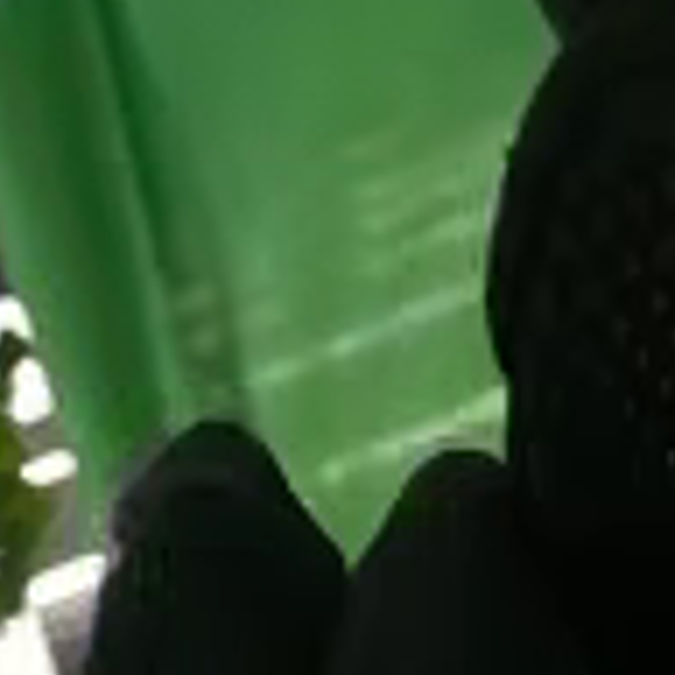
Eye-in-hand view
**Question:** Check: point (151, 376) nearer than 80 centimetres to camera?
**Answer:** No

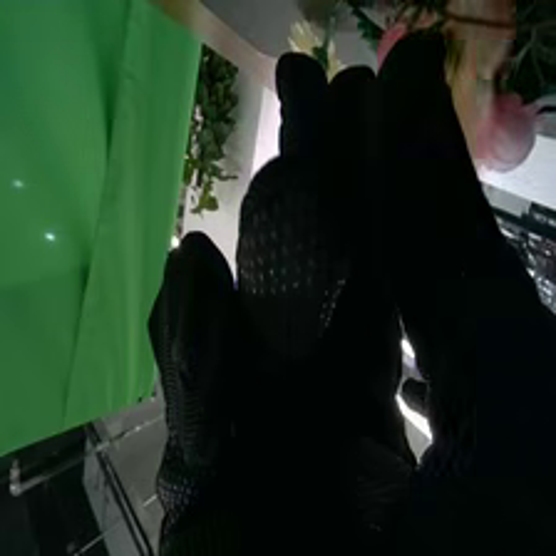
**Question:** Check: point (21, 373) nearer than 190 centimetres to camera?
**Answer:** Yes

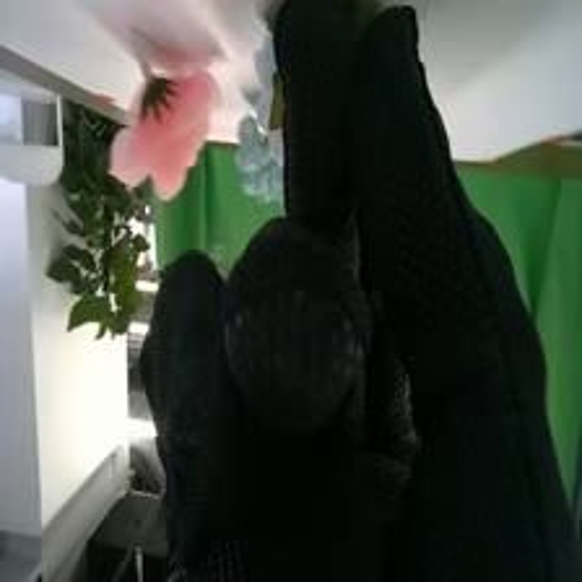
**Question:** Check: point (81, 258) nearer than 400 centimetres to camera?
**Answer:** Yes

